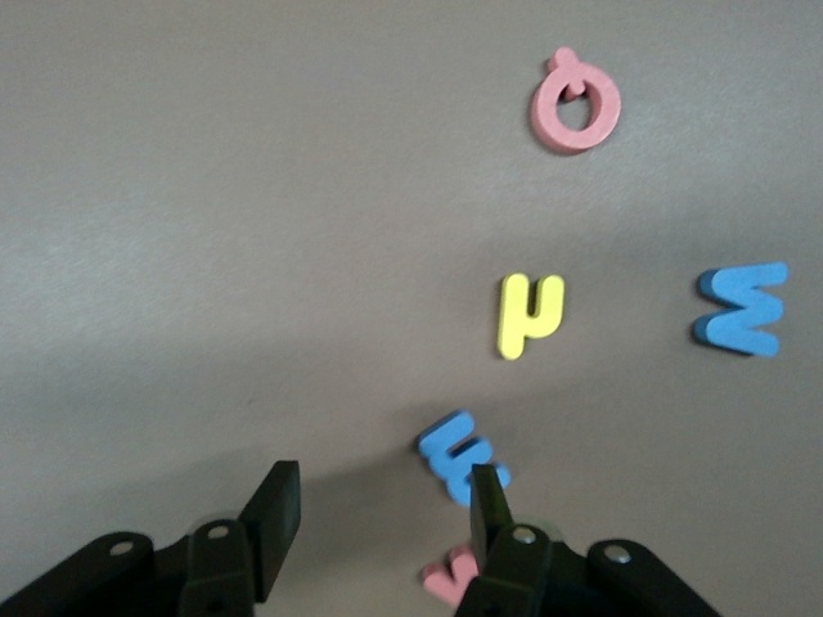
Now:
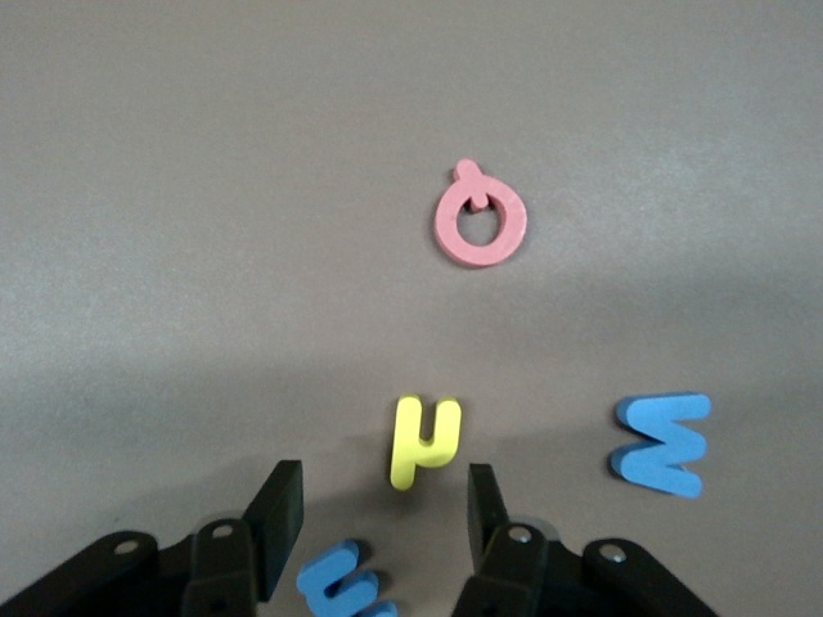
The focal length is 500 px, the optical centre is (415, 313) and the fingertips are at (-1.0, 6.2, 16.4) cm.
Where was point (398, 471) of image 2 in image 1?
[508, 342]
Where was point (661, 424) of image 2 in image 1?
[743, 291]
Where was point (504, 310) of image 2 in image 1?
[597, 193]
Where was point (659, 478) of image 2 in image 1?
[739, 340]
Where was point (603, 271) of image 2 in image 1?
[687, 154]
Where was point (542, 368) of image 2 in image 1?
[632, 246]
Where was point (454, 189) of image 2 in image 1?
[553, 77]
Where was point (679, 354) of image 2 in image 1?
[757, 226]
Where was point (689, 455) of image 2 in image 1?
[768, 318]
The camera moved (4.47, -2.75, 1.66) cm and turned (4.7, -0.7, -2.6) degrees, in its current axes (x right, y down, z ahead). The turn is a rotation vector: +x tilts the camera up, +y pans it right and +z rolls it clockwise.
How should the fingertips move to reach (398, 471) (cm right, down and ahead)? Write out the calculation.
In image 1: (508, 342)
Lens distortion: small
Corrected for the turn = (508, 342) rotated by (-4.7, 0.7, 2.6) degrees = (513, 388)
Shift in x = 513 − 398 = 115 px
Pixels from centre = 513 − 415 = 98 px
Depth = (focal length × move right − pixels from centre × move ahead) ÷ shift = (500 × 4.47 − 98 × 1.66) ÷ 115 = (2235 − 162.68) ÷ 115 = 2072.32 ÷ 115 = 18.0 cm
Right of the camera = (x − centre x) × depth ÷ focal length = (398 − 415) × 18.0 ÷ 500 = -0.6 cm
Down from the camera = (y − centre y) × depth ÷ focal length = (471 − 313) × 18.0 ÷ 500 = 5.7 cm
From the fingertips = (right, down, depth) − fingertips = (-0.6, 5.7, 18.0) − (-1.0, 6.2, 16.4) = (0.4, -0.5, 1.6) cm
Would the fingertips close on that exact spot? no
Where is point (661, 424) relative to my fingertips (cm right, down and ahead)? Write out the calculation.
In image 1: (743, 291)
Lens distortion: small
Corrected for the turn = (743, 291) rotated by (-4.7, 0.7, 2.6) degrees = (752, 347)
Shift in x = 752 − 661 = 91 px
Pixels from centre = 752 − 415 = 337 px
Depth = (focal length × move right − pixels from centre × move ahead) ÷ shift = (500 × 4.47 − 337 × 1.66) ÷ 91 = (2235 − 559.42) ÷ 91 = 1675.58 ÷ 91 = 18.4 cm
Right of the camera = (x − centre x) × depth ÷ focal length = (661 − 415) × 18.4 ÷ 500 = 9.1 cm
Down from the camera = (y − centre y) × depth ÷ focal length = (424 − 313) × 18.4 ÷ 500 = 4.1 cm
From the fingertips = (right, down, depth) − fingertips = (9.1, 4.1, 18.4) − (-1.0, 6.2, 16.4) = (10.1, -2.1, 2.0) cm
Would the fingertips close on that exact spot? no
